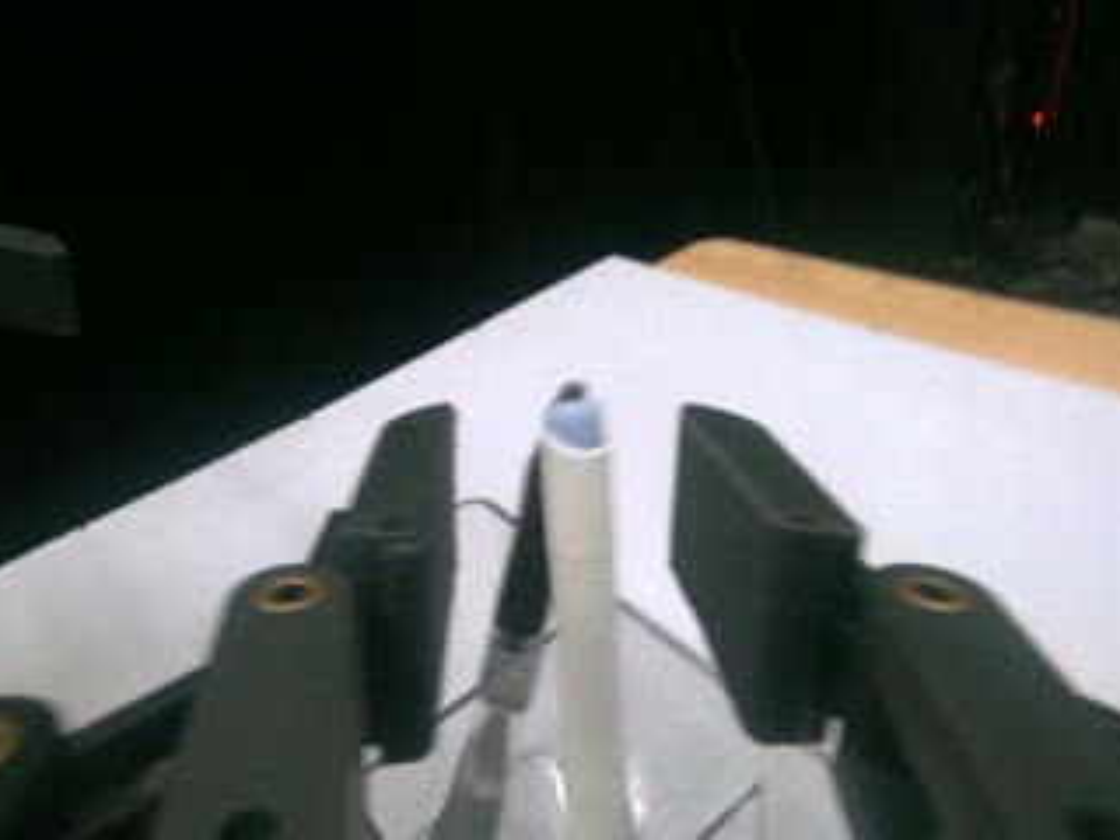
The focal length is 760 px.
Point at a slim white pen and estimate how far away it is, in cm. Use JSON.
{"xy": [572, 435], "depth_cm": 13.5}
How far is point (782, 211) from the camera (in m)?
1.394
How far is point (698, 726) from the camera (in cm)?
13.8
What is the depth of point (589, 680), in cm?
14.0
